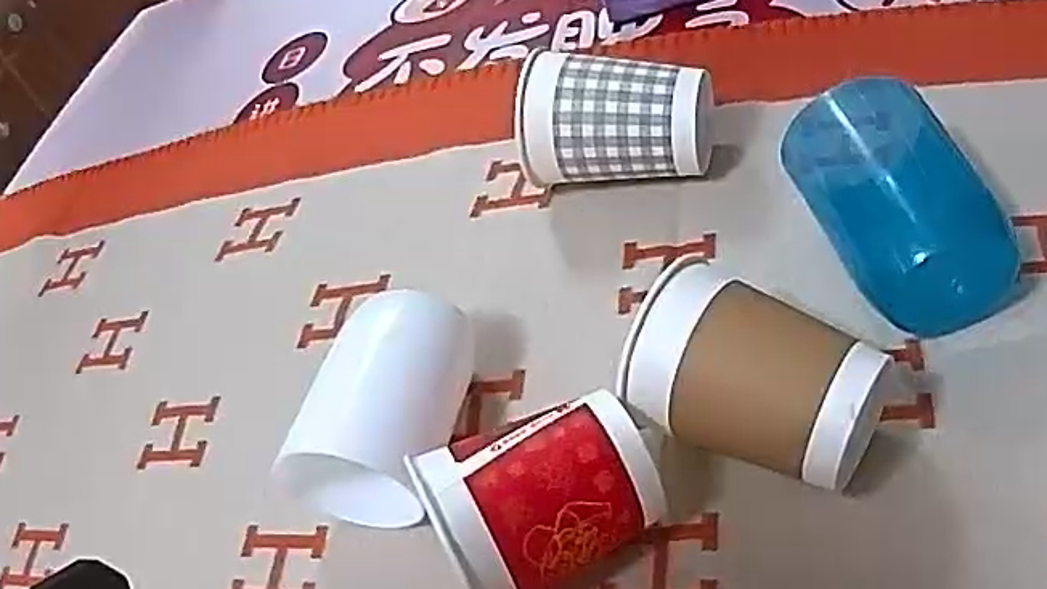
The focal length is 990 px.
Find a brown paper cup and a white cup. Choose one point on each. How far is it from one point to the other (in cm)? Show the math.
Brown paper cup: at (723, 368), depth ≈ 34.5 cm
White cup: at (384, 397), depth ≈ 40.0 cm
Gap across the image ≈ 13.1 cm
Depth gap = 40.0 - 34.5 = 5.5 cm
Total distance = √(gap across the image² + depth gap²) = √(13.1² + 5.5²) = 14.2 cm
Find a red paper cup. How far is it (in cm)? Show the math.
Pixel: (535, 506)
Opposite edges: (445, 545), (645, 438)
Apparent size = √((645 - 445)² + (545 - 438)²) = 227 px
Physical size ≈ 8.0 cm
Depth = focal length · physical size / apparent size = 990 · 8.0 / 227 = 34.9 cm
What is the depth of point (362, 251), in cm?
54.5
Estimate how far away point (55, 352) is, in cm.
59.5
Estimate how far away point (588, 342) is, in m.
0.454
